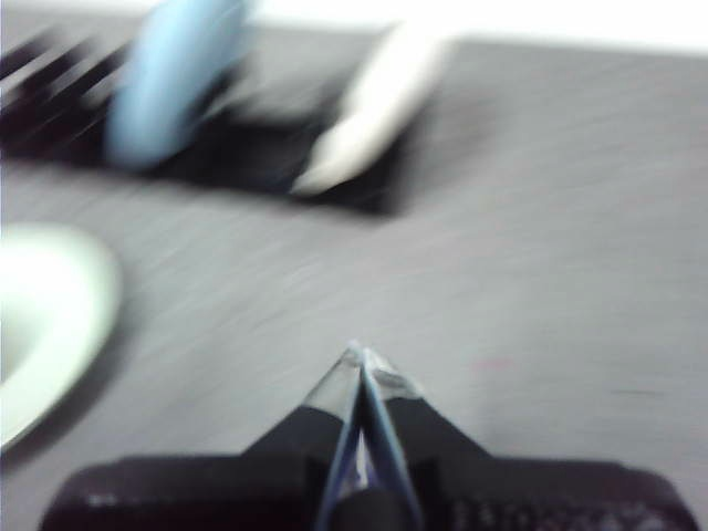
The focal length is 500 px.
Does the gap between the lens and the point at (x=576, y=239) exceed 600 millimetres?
no

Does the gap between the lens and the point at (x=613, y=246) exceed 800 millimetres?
no

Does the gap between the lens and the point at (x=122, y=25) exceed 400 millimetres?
yes

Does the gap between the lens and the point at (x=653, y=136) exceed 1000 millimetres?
no

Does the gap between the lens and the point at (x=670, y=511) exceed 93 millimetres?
no

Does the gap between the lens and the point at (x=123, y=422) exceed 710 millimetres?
no

